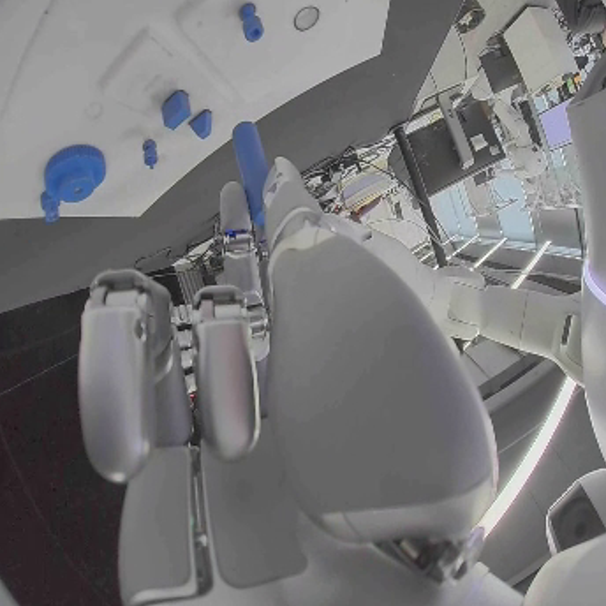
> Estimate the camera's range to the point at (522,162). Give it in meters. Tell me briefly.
I'd say 1.936m.
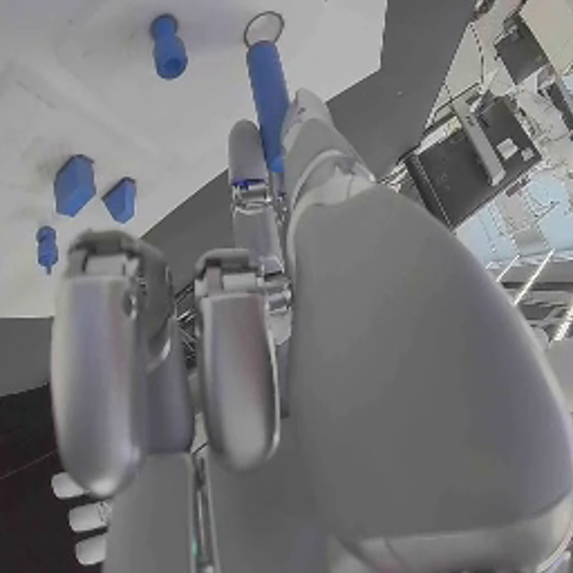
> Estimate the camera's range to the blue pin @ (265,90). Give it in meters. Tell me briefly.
I'd say 0.128m.
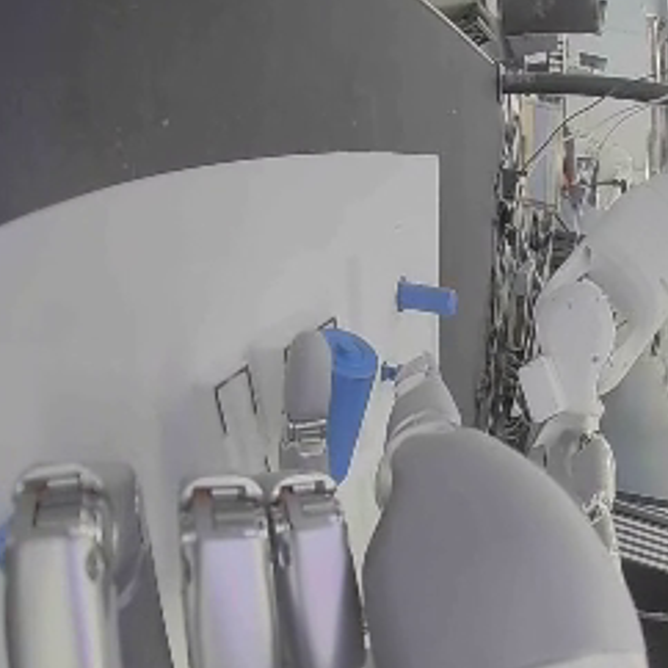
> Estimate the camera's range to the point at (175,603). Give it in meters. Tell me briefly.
I'd say 0.136m.
